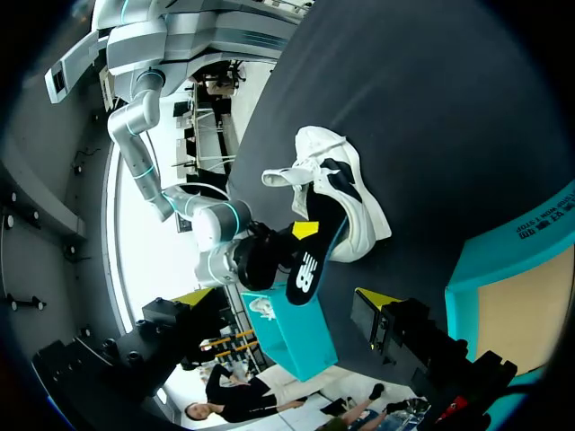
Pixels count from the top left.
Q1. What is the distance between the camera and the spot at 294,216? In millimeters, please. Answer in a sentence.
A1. Looking through the camera, the spot at 294,216 is about 551 millimeters away.

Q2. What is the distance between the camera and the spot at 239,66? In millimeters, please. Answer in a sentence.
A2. Looking through the camera, the spot at 239,66 is about 2661 millimeters away.

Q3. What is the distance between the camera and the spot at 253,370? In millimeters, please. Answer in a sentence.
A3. Looking through the camera, the spot at 253,370 is about 2288 millimeters away.

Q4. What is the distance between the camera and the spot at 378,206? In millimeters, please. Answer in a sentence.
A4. Looking through the camera, the spot at 378,206 is about 295 millimeters away.

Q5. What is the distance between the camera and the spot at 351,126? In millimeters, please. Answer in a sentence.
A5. Looking through the camera, the spot at 351,126 is about 316 millimeters away.

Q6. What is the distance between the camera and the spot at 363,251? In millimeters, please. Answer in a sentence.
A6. Looking through the camera, the spot at 363,251 is about 274 millimeters away.

